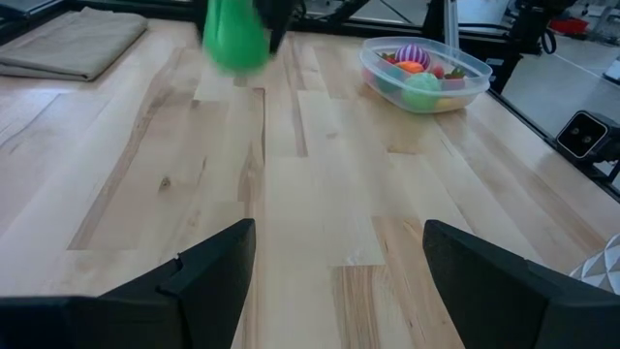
<question>For the fingers to point straight at the green pepper at column 234, row 39, how much horizontal and vertical travel is needed?
(1) 6 centimetres to the left, 7 centimetres up
(2) 6 centimetres to the right, 7 centimetres up
(3) 6 centimetres to the right, 7 centimetres down
(4) 6 centimetres to the left, 7 centimetres down</question>
<answer>1</answer>
<question>Robot, how far forward along the tool axis is the green pepper at column 234, row 39 from your fingertips?
(1) 7 centimetres
(2) 26 centimetres
(3) 14 centimetres</question>
<answer>3</answer>
